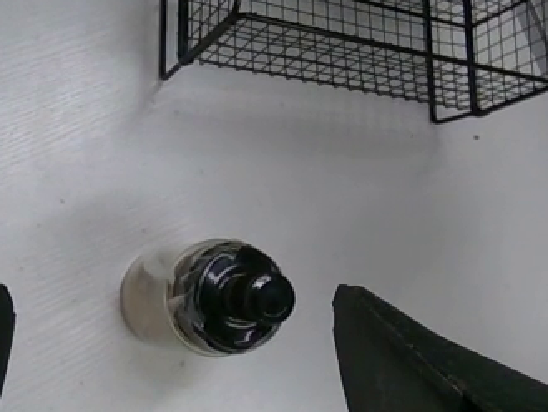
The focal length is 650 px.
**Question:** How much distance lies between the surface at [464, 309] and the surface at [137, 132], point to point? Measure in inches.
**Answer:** 12.0 inches.

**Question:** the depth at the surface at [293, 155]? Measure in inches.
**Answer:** 19.3 inches.

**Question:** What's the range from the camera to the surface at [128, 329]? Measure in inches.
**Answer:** 16.0 inches.

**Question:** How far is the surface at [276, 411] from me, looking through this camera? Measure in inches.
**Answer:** 17.7 inches.

